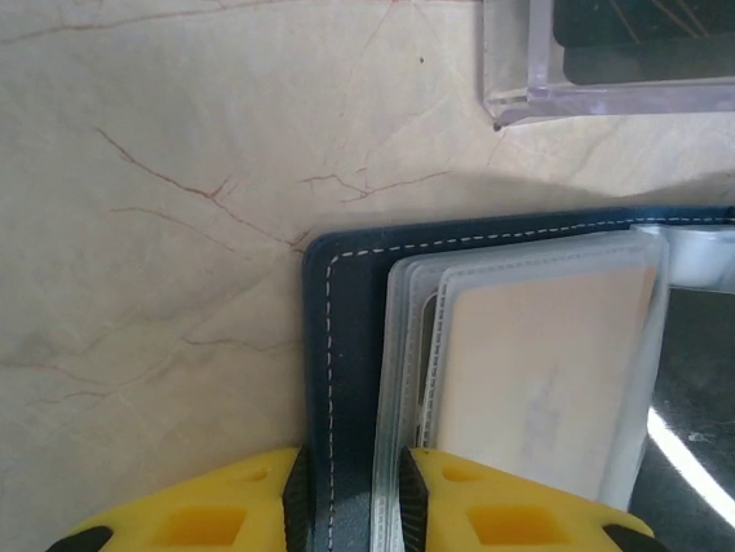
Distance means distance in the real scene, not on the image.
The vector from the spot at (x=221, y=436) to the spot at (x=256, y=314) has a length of 22 millimeters.
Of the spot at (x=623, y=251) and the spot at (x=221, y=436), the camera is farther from the spot at (x=623, y=251).
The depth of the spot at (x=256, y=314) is 79 millimeters.
